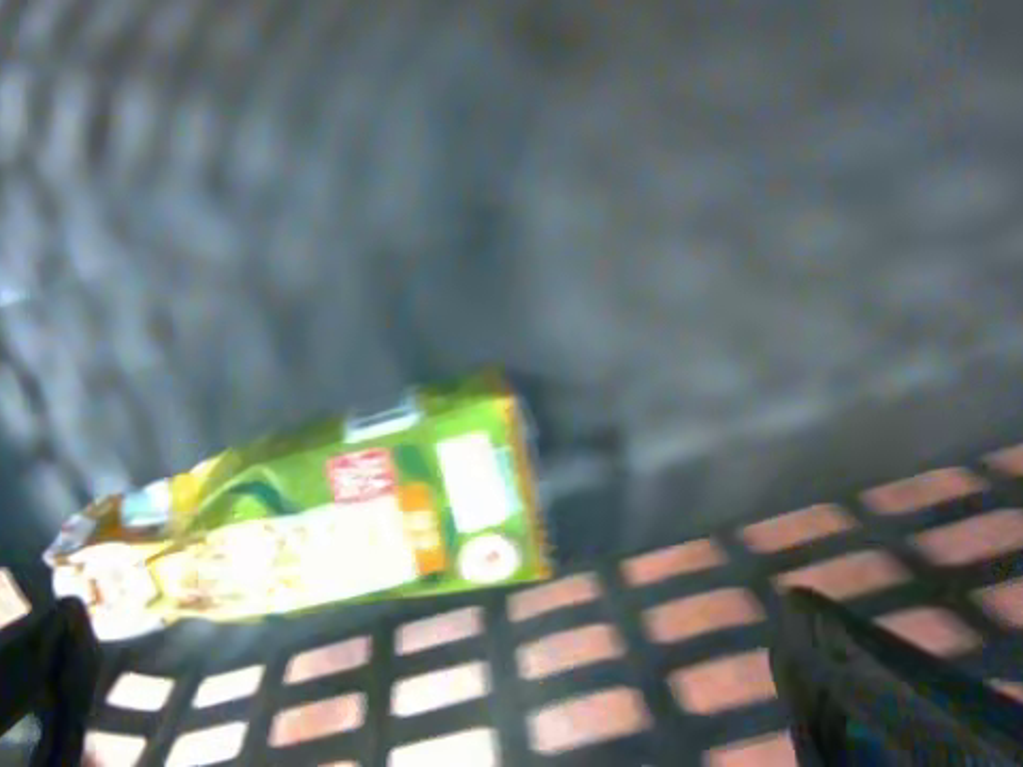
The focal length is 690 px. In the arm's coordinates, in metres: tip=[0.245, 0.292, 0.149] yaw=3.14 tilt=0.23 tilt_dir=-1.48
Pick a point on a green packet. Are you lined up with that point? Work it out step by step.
Green packet: at (374, 508)
Going straight down, the gripper lands at: (443, 451)
Error right in the picture ≈ -0.017 m
Error up in the picture ≈ -0.015 m
Picture right, in the arm's axes = (cos(yaw), sin(yaw)) = (cos(3.14), sin(3.14)) = (-1.000, 0.002)
Picture up, in the arm's axes = (-sin(yaw), cos(yaw)) = (-0.002, -1.000)
Move = error right × picture right + error up × picture up = -0.017 × (-1.000, 0.002) + (-0.015) × (-0.002, -1.000) = (0.017, 0.015) m
New position = tip + move = (0.245, 0.292) + (0.017, 0.015) = (0.262, 0.307) m
Distance to move = √(0.017² + 0.015²) = 0.023 m
Lined up (within 0.02 m)? 0.023 ≥ 0.02, so no
